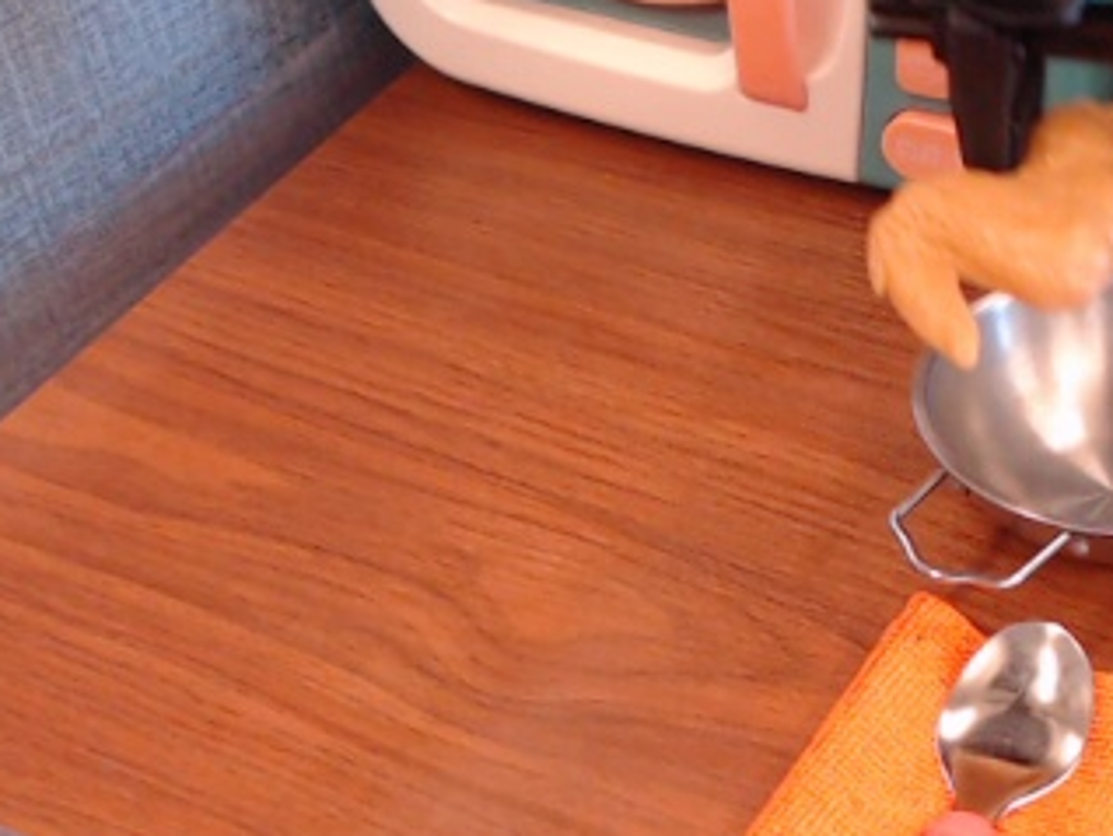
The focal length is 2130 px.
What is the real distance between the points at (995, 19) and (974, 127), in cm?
2.5
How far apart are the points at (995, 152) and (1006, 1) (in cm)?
3.3
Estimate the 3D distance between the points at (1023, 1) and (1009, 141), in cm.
3.0
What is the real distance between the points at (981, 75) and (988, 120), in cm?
1.2
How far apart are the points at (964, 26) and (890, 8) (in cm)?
2.2
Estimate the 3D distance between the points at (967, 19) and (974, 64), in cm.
1.0
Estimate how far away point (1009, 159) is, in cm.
48.3
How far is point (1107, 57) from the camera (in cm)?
46.5
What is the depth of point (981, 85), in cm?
46.9
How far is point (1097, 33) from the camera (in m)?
0.462
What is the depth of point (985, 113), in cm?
47.4
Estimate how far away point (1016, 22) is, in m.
0.465
